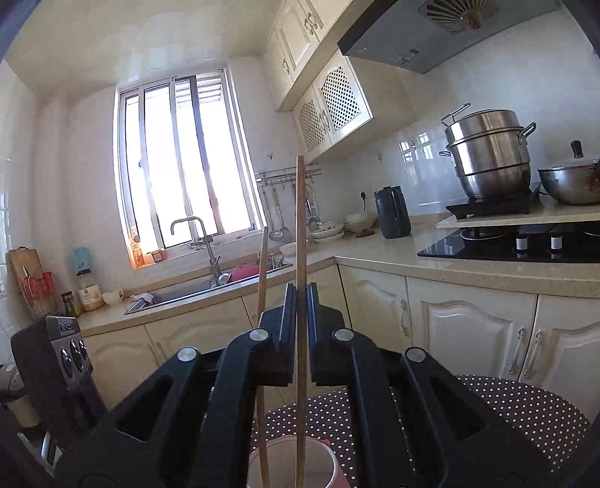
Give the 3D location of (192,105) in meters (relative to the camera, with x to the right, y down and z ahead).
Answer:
(-0.823, -0.947, 1.413)

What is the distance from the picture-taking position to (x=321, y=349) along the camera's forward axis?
3.05 inches

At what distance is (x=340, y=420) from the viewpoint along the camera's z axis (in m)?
0.251

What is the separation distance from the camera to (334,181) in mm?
1658

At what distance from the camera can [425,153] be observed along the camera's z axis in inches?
41.14

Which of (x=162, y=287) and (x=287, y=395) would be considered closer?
(x=287, y=395)

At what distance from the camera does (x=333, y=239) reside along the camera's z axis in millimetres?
1422

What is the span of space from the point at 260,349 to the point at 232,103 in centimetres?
180.3

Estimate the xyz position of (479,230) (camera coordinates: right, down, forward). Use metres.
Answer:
(0.546, -0.002, 0.554)

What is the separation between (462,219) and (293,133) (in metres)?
1.330

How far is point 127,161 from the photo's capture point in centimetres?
123.2

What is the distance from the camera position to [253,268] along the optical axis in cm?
114.0

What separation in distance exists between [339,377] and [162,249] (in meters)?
1.525

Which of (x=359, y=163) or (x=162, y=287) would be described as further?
(x=359, y=163)

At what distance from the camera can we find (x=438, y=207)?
107.3 cm

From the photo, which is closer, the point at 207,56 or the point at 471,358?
the point at 471,358

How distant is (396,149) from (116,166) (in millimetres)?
1802
